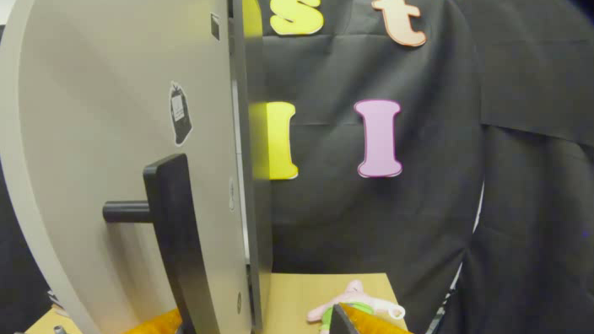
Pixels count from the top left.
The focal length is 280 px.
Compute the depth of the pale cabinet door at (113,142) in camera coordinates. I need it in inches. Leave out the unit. 4.0
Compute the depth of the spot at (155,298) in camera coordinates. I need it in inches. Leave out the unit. 4.7
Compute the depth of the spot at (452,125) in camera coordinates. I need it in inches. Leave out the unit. 28.8
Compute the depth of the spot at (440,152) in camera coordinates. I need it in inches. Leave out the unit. 29.3
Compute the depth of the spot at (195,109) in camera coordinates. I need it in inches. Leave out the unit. 8.2
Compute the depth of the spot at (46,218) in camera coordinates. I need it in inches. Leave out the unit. 2.3
